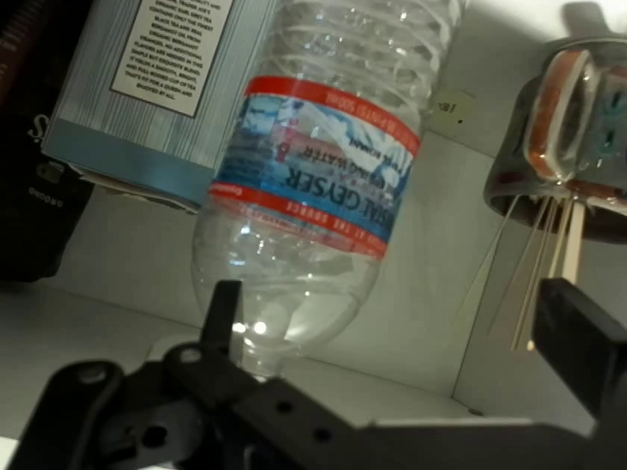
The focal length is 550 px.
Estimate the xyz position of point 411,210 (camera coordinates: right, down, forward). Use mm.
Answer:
(80, -21, 451)

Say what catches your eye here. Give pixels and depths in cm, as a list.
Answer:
- bottle (323,159): 15.8 cm

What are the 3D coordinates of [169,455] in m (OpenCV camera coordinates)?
(-0.031, 0.047, 0.116)

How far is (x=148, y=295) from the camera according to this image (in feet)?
1.28

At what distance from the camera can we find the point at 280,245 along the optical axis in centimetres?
16.0

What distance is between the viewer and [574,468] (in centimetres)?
8.3

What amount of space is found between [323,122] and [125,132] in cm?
12.0

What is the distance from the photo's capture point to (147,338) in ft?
1.05

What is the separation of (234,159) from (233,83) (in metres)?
0.09

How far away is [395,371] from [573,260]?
27.7 centimetres

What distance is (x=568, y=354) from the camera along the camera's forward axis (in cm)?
14.5

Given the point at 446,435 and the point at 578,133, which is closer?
the point at 446,435

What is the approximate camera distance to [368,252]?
0.17 m

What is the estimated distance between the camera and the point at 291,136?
0.16m

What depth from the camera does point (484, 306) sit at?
0.47 meters

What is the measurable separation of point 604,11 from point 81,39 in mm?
227

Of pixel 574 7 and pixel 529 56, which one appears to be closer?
pixel 574 7

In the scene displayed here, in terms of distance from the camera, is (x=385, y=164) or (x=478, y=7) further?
(x=478, y=7)
